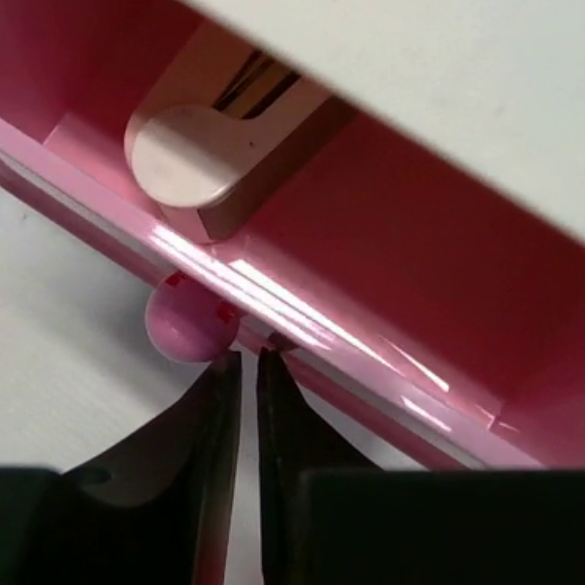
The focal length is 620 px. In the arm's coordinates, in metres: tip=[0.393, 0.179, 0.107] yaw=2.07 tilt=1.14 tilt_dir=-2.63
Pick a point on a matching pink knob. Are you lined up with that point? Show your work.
Matching pink knob: at (184, 328)
Going straight down, the gripper lands at: (248, 366)
Gap right in the picture ≈ -0.015 m
Gap up in the picture ≈ 0.008 m
Picture right, in the arm's axes = (cos(yaw), sin(yaw)) = (cos(2.07), sin(2.07)) = (-0.479, 0.878)
Picture up, in the arm's axes = (-sin(yaw), cos(yaw)) = (-0.878, -0.479)
Move = gap right * picture right + gap up * picture up = -0.015 * (-0.479, 0.878) + 0.008 * (-0.878, -0.479) = (0.000, -0.017) m
Goal = tip + move = (0.393, 0.179) + (0.000, -0.017) = (0.393, 0.162) m
Length of the move = sqrt(0.000^2 + (-0.017)^2) = 0.017 m
Lined up (within 0.02 m)? 0.017 < 0.02, so yes
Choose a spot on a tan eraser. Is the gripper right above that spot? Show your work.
Tan eraser: at (203, 156)
Going straight down, the gripper lands at: (248, 366)
Gap right in the picture ≈ -0.010 m
Gap up in the picture ≈ 0.043 m
Picture right, in the arm's axes = (cos(yaw), sin(yaw)) = (cos(2.07), sin(2.07)) = (-0.479, 0.878)
Picture up, in the arm's axes = (-sin(yaw), cos(yaw)) = (-0.878, -0.479)
Move = gap right * picture right + gap up * picture up = -0.010 * (-0.479, 0.878) + 0.043 * (-0.878, -0.479) = (-0.033, -0.029) m
Goal = tip + move = (0.393, 0.179) + (-0.033, -0.029) = (0.360, 0.150) m
Length of the move = sqrt((-0.033)^2 + (-0.029)^2) = 0.044 m
Lined up (within 0.02 m)? 0.044 >= 0.02, so no
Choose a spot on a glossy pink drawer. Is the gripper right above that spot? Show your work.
Glossy pink drawer: at (400, 273)
Going straight down, the gripper lands at: (248, 366)
Gap right in the picture ≈ 0.039 m
Gap up in the picture ≈ 0.026 m
Picture right, in the arm's axes = (cos(yaw), sin(yaw)) = (cos(2.07), sin(2.07)) = (-0.479, 0.878)
Picture up, in the arm's axes = (-sin(yaw), cos(yaw)) = (-0.878, -0.479)
Move = gap right * picture right + gap up * picture up = 0.039 * (-0.479, 0.878) + 0.026 * (-0.878, -0.479) = (-0.042, 0.022) m
Goal = tip + move = (0.393, 0.179) + (-0.042, 0.022) = (0.351, 0.201) m
Length of the move = sqrt((-0.042)^2 + 0.022^2) = 0.047 m
Lined up (within 0.02 m)? 0.047 >= 0.02, so no
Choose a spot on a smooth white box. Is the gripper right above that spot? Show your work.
Smooth white box: at (479, 38)
Going straight down, the gripper lands at: (248, 366)
Gap right in the picture ≈ 0.038 m
Gap up in the picture ≈ 0.041 m
Picture right, in the arm's axes = (cos(yaw), sin(yaw)) = (cos(2.07), sin(2.07)) = (-0.479, 0.878)
Picture up, in the arm's axes = (-sin(yaw), cos(yaw)) = (-0.878, -0.479)
Move = gap right * picture right + gap up * picture up = 0.038 * (-0.479, 0.878) + 0.041 * (-0.878, -0.479) = (-0.054, 0.014) m
Goal = tip + move = (0.393, 0.179) + (-0.054, 0.014) = (0.339, 0.193) m
Length of the move = sqrt((-0.054)^2 + 0.014^2) = 0.056 m
Lined up (within 0.02 m)? 0.056 >= 0.02, so no
